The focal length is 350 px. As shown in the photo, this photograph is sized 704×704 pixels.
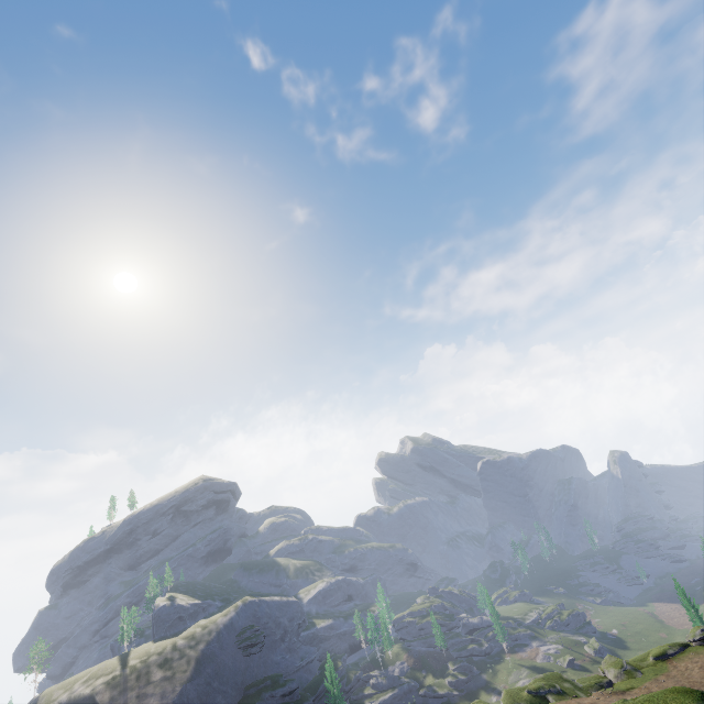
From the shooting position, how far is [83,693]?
7388 centimetres

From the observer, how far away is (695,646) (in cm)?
5016

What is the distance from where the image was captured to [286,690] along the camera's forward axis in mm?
78125

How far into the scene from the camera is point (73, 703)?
73312 millimetres

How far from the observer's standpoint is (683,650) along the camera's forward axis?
4994cm

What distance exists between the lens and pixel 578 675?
7894 centimetres

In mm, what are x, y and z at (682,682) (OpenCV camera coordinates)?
(41084, 41084, 43750)

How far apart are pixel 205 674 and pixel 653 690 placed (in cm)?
8483

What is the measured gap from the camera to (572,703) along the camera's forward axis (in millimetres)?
42219

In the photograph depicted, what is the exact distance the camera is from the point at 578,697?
43938 mm

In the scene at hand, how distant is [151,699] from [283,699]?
27.2 meters

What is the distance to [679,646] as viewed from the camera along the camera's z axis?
50.5 m

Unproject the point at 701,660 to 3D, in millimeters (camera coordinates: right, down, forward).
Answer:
(46540, 41116, 46906)

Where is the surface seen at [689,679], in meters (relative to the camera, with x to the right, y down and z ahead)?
(42.32, 41.08, 44.19)
